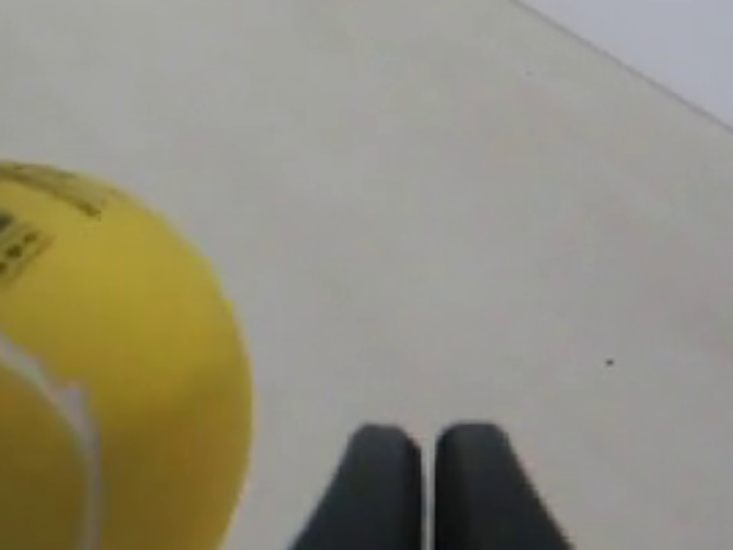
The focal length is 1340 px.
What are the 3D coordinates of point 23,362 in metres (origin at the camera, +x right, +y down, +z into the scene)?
(-0.043, 0.011, 0.176)

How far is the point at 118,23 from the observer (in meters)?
0.629

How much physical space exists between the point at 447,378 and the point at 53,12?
324 millimetres

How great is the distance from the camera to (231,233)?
48.1cm

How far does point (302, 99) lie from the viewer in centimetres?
56.7

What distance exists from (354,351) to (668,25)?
8.68 inches

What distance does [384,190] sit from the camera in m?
0.507

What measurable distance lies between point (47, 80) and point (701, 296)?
29.5cm

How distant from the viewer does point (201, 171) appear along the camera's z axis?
20.40 inches

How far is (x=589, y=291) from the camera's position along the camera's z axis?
0.453 m

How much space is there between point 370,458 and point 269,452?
284 millimetres

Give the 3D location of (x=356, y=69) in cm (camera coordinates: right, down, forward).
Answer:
(-0.4, -9.0, 58.9)

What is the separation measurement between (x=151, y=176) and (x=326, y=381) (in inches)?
5.50

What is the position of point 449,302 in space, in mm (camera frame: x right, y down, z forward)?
(28, 9, 447)

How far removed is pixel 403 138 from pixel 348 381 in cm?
15.3

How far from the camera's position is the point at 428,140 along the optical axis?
53.7 cm

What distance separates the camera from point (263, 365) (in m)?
0.421

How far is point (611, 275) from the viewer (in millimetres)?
461
